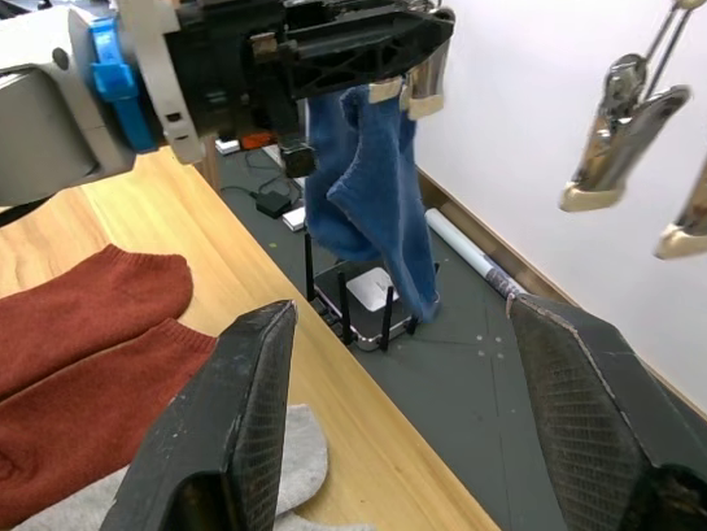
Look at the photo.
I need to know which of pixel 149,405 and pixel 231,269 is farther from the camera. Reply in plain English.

From the camera's viewpoint, the farther of pixel 149,405 and pixel 231,269 is pixel 231,269.

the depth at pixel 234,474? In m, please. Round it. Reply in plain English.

Pixel 234,474 sits 0.06 metres from the camera.

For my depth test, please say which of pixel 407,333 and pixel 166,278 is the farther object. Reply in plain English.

When pixel 407,333 and pixel 166,278 are compared by camera distance, the farther is pixel 407,333.

